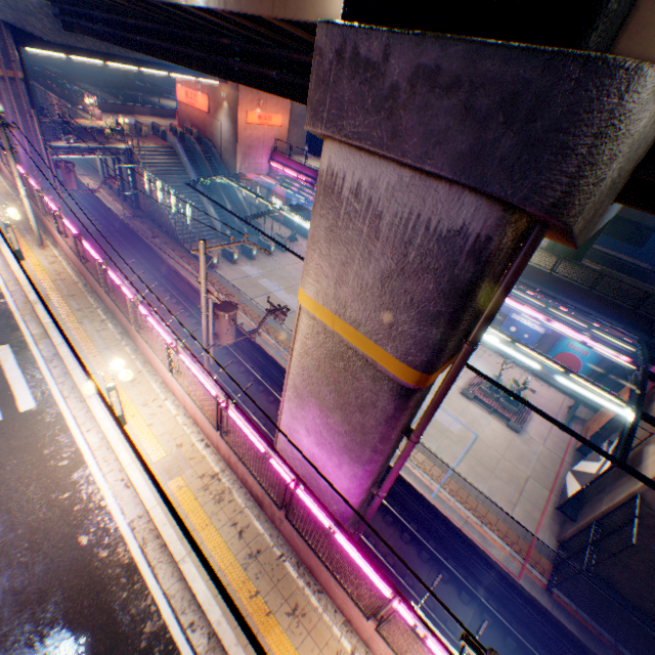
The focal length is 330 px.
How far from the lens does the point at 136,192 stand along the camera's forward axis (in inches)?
1249

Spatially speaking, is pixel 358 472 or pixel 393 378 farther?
pixel 358 472

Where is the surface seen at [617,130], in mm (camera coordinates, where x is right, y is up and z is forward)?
(2720, 1847, 3070)

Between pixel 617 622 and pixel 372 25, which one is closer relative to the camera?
pixel 372 25

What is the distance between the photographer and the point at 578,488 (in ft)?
46.3

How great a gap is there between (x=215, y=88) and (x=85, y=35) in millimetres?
15364

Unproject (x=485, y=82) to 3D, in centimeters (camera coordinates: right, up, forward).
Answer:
(166, 257, 344)

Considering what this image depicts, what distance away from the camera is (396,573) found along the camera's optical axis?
1363 cm

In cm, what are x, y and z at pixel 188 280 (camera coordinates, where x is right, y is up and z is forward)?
(-1115, 374, 2633)

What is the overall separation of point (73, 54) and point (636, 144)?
3371 cm

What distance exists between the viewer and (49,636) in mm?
5922

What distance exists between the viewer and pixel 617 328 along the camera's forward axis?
66.8 ft

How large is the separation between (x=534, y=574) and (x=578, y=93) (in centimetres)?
1781

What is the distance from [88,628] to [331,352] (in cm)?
683

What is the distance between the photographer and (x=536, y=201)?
351 cm

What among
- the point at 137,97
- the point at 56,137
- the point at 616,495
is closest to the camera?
the point at 616,495

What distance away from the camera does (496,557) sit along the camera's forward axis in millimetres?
14094

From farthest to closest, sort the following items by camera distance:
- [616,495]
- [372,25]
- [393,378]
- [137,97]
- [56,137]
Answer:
[137,97]
[56,137]
[616,495]
[393,378]
[372,25]

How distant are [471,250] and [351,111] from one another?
2569 millimetres

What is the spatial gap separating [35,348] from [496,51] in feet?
46.3

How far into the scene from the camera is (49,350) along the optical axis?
10.9 m

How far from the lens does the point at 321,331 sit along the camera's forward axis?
6840mm

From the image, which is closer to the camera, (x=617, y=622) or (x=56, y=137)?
(x=617, y=622)
